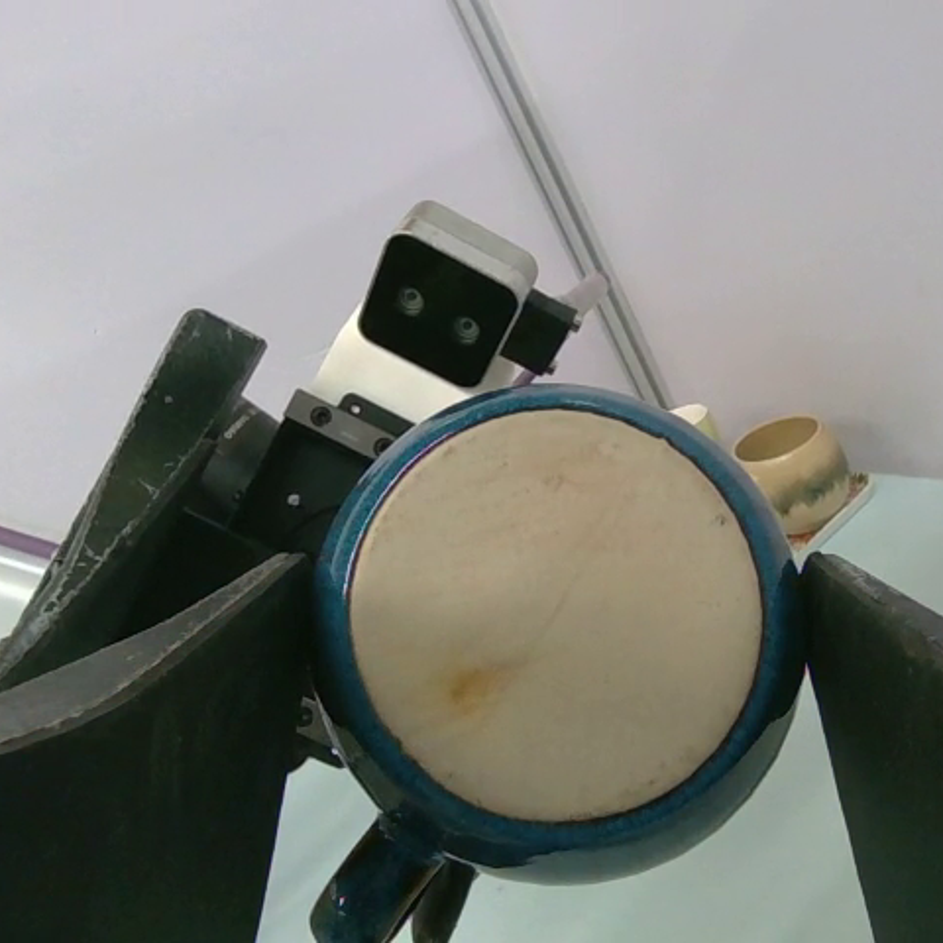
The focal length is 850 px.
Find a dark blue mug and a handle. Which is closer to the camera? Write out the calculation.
Dark blue mug: at (558, 637), depth ≈ 12.0 cm
Handle: at (380, 894), depth ≈ 15.1 cm
Depths: 12.0 < 15.1
Closer to the camera: dark blue mug
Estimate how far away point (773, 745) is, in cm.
12.4
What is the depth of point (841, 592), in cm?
12.6
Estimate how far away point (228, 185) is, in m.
0.817
